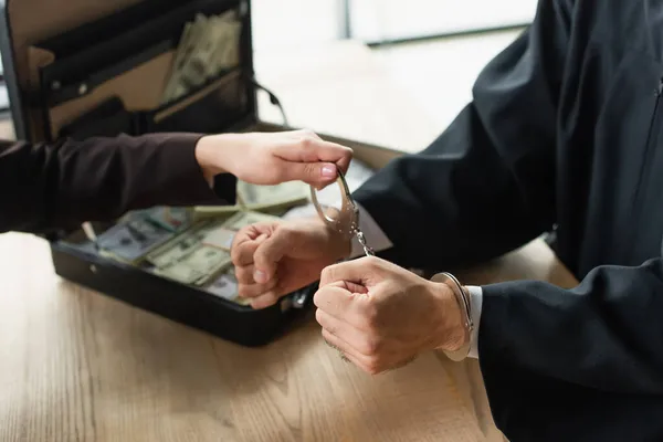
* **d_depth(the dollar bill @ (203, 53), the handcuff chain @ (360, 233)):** 26 centimetres
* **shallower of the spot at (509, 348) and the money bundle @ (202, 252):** The spot at (509, 348)
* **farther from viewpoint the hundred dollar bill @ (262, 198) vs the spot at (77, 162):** The hundred dollar bill @ (262, 198)
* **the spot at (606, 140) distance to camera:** 121 centimetres
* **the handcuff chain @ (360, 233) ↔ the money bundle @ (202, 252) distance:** 18 centimetres
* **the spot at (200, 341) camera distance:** 115 centimetres
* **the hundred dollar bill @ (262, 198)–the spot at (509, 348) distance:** 44 centimetres
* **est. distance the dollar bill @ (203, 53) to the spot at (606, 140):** 49 centimetres
